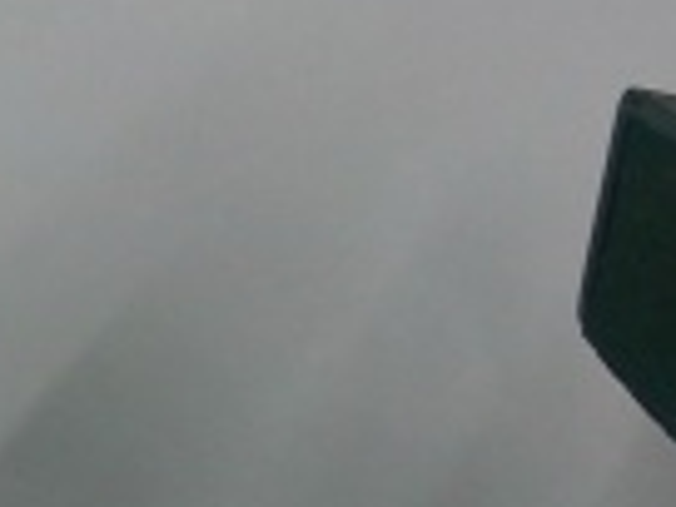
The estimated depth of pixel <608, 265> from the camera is 10.1cm.
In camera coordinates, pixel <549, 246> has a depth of 14.2cm.
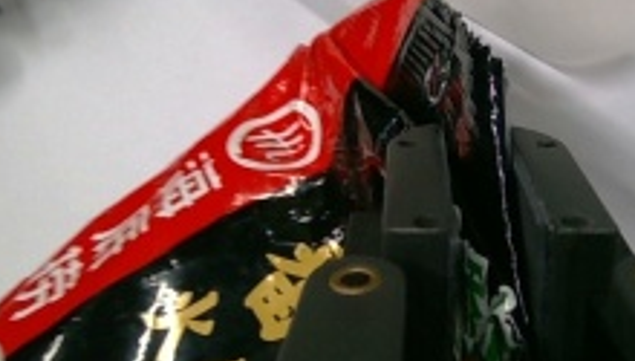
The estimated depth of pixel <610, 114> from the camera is 15.5cm.
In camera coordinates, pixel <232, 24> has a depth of 27.0cm.
